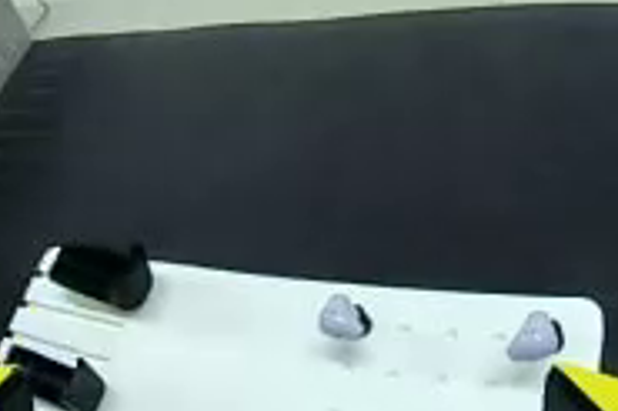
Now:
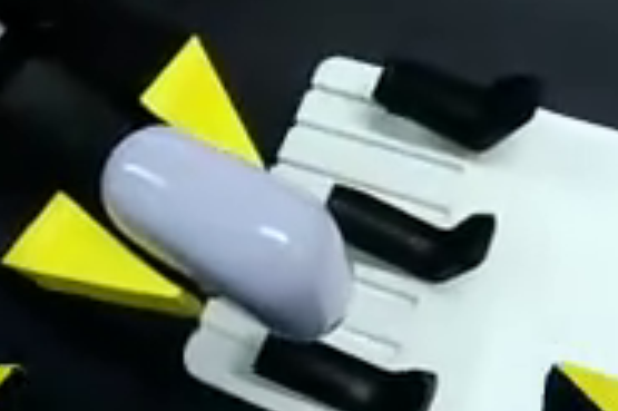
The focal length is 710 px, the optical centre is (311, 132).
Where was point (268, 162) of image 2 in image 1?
[11, 335]
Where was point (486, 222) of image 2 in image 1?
[86, 365]
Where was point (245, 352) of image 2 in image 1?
out of view
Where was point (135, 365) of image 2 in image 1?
out of view
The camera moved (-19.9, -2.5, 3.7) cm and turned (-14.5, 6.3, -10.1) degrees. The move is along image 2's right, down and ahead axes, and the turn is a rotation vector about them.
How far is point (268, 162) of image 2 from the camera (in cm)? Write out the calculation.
In image 1: (11, 335)
Lens distortion: too large to triangulate
Estimated depth ≈ 31.8 cm
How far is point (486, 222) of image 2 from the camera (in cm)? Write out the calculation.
In image 1: (86, 365)
Lens distortion: too large to triangulate
Estimated depth ≈ 24.5 cm
